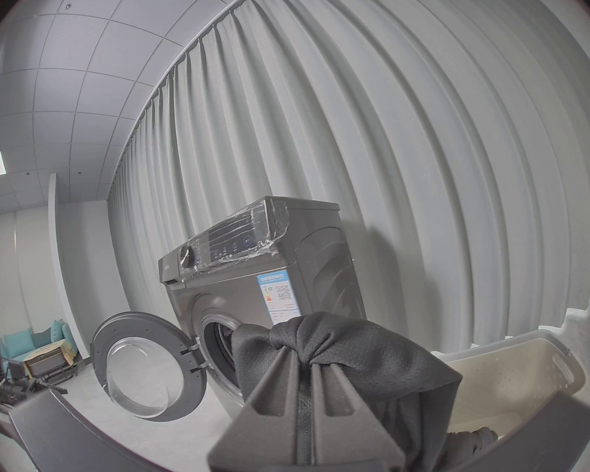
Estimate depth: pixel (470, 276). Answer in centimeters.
55.9 cm, roughly.
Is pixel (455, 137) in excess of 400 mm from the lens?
yes
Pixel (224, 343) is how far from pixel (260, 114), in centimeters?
They're about 108.5 cm apart.
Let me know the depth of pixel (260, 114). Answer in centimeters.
Estimated at 87.9 cm.
